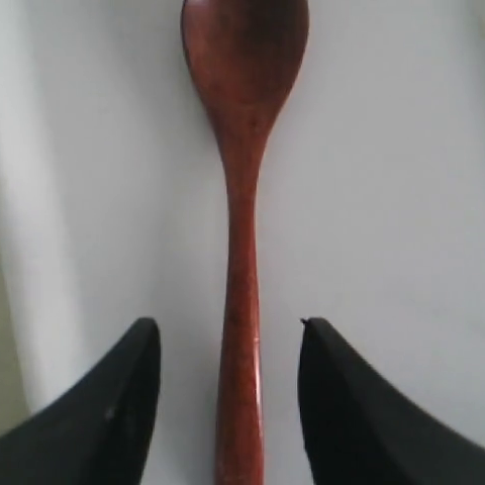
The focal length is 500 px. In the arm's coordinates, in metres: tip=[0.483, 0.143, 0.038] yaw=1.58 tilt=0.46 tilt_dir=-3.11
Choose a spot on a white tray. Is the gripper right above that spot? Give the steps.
White tray: at (413, 140)
Where the gripper would land: (232, 336)
Gap right in the image ≈ 0.061 m
Gap up in the image ≈ 0.065 m
Image right, in the arm's axes = (cos(yaw), sin(yaw)) = (cos(1.58), sin(1.58)) = (-0.009, 1.000)
Image up, in the arm's axes = (-sin(yaw), cos(yaw)) = (-1.000, -0.009)
Move = gap right · image right + gap up · image up = 0.061 · (-0.009, 1.000) + 0.065 · (-1.000, -0.009) = (-0.066, 0.060) m
New position = tip + move = (0.483, 0.143) + (-0.066, 0.060) = (0.417, 0.203) m
Distance to move = √((-0.066)² + 0.060²) = 0.089 m
Lined up (within 0.02 m)? 0.089 ≥ 0.02, so no
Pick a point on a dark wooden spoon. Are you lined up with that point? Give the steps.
Dark wooden spoon: at (243, 44)
Where the gripper would land: (232, 336)
Gap right in the image ≈ 0.002 m
Gap up in the image ≈ 0.091 m
Image right, in the arm's axes = (cos(yaw), sin(yaw)) = (cos(1.58), sin(1.58)) = (-0.009, 1.000)
Image up, in the arm's axes = (-sin(yaw), cos(yaw)) = (-1.000, -0.009)
Move = gap right · image right + gap up · image up = 0.002 · (-0.009, 1.000) + 0.091 · (-1.000, -0.009) = (-0.091, 0.001) m
New position = tip + move = (0.483, 0.143) + (-0.091, 0.001) = (0.392, 0.144) m
Distance to move = √((-0.091)² + 0.001²) = 0.091 m
Lined up (within 0.02 m)? 0.091 ≥ 0.02, so no
